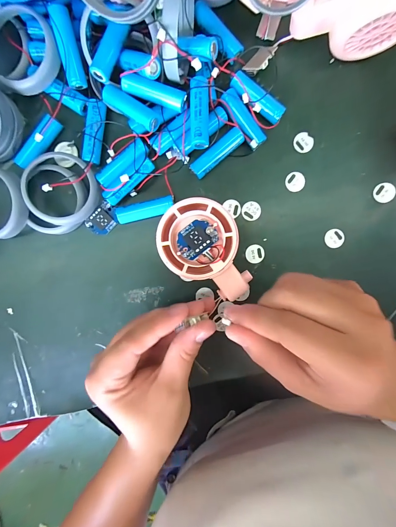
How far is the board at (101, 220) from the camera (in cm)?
22.0
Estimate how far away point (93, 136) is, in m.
0.202
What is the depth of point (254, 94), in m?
0.201
